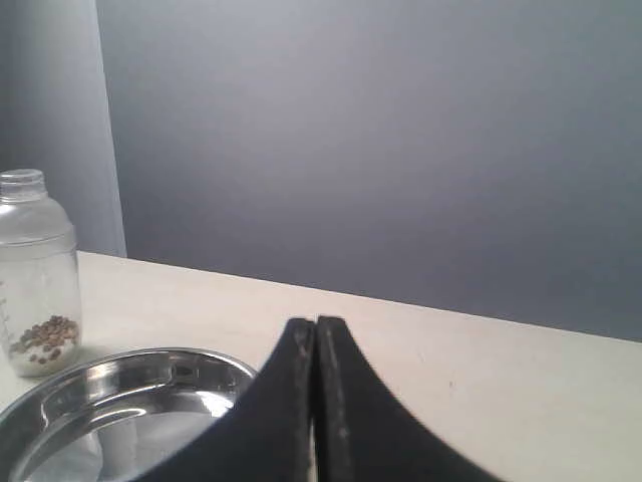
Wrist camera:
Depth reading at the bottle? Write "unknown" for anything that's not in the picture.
~42.4 cm
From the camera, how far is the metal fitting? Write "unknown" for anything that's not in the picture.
unknown
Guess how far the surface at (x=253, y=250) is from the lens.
~87.0 cm
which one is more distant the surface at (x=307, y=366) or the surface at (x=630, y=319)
the surface at (x=630, y=319)
